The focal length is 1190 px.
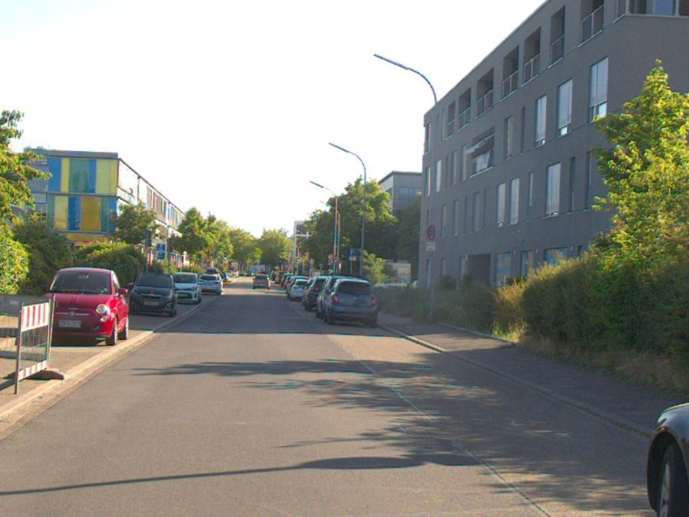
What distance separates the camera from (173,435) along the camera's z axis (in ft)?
36.6

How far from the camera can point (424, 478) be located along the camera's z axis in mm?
9183

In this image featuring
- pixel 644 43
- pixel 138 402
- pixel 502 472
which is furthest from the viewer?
pixel 644 43

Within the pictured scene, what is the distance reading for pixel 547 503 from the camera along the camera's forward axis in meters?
8.46

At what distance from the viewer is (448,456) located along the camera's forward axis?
1046 cm

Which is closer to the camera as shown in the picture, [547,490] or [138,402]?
[547,490]

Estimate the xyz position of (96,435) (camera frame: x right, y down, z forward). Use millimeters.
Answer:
(-2347, 1596, 11126)

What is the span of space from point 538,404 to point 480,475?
6.37m

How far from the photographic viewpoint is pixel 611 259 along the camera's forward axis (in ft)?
73.7

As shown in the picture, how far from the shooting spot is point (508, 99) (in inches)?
2752

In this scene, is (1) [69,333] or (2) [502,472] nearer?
(2) [502,472]

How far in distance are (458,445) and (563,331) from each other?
1462 centimetres

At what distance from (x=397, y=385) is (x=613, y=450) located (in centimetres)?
602

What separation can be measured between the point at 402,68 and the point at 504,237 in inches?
1123

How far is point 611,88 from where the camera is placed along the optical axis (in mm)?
49893

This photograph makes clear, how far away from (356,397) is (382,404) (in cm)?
79

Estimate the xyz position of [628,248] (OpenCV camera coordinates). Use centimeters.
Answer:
(513, -18, 2187)

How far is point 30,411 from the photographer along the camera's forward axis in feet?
41.8

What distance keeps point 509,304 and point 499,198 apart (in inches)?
1477

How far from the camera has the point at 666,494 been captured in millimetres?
7526

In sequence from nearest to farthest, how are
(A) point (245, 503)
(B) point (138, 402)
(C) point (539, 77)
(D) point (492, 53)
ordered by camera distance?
(A) point (245, 503)
(B) point (138, 402)
(C) point (539, 77)
(D) point (492, 53)

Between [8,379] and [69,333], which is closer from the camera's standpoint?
[8,379]

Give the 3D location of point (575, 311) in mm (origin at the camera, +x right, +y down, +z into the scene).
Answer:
(4591, 1001, 23893)
